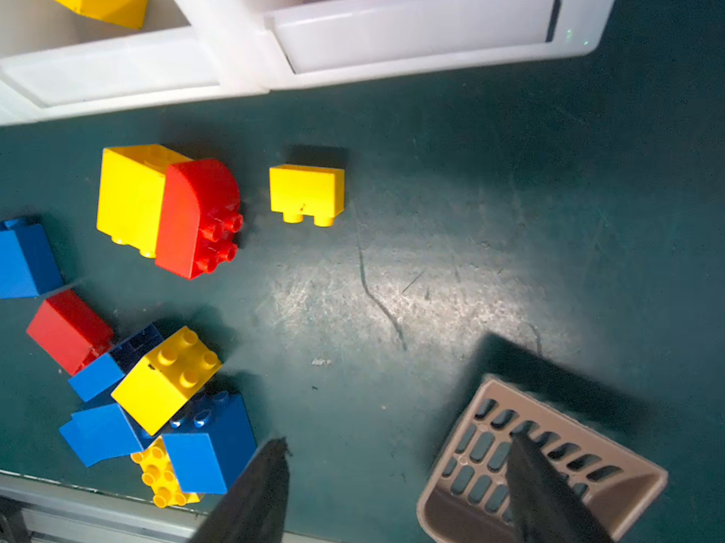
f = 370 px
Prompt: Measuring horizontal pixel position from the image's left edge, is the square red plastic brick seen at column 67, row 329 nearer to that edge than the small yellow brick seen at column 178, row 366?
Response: Yes

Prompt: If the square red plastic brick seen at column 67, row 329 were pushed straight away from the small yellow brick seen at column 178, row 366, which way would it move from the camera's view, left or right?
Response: Left

